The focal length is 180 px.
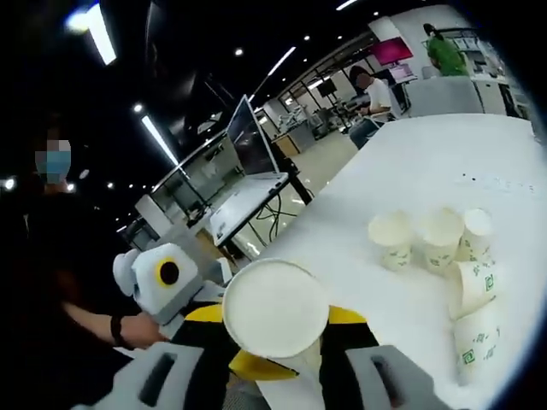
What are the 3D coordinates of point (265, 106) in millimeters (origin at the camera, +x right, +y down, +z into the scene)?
(-285, -3680, 5000)

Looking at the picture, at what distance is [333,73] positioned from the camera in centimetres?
361.3

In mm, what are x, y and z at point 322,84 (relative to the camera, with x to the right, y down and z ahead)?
(1091, -3042, 3077)

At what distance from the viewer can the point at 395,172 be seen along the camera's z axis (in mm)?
435

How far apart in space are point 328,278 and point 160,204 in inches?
228.32

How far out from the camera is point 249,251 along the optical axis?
6.925 feet

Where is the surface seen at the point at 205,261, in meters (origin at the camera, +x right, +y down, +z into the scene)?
(-0.382, 0.238, 0.928)

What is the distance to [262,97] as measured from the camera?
16.012ft

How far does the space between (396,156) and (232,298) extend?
0.660 m

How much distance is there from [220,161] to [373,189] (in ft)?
17.410

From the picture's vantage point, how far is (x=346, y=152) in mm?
2835

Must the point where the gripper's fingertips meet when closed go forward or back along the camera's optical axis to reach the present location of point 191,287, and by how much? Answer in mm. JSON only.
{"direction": "forward", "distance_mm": 38}

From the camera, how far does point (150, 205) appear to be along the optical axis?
14.998 feet

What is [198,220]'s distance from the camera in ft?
5.917

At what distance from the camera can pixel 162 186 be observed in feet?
15.435

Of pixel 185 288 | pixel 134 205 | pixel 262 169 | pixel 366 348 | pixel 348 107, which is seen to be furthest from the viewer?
pixel 134 205

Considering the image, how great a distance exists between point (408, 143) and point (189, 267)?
773 mm

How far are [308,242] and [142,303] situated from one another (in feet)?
1.319

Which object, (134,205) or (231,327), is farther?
(134,205)

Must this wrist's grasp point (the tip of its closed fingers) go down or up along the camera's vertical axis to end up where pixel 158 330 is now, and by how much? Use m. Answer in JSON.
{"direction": "down", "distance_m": 0.067}

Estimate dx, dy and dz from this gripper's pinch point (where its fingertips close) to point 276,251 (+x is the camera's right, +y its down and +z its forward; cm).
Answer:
(-0.4, 3.9, 38.8)

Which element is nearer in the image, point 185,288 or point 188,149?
point 185,288

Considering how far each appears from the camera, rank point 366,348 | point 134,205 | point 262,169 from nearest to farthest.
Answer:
point 366,348, point 262,169, point 134,205

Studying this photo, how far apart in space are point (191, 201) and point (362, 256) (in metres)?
5.471

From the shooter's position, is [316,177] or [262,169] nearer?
[262,169]

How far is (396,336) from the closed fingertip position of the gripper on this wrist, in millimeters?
193

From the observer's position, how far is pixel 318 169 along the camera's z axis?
2.992 meters
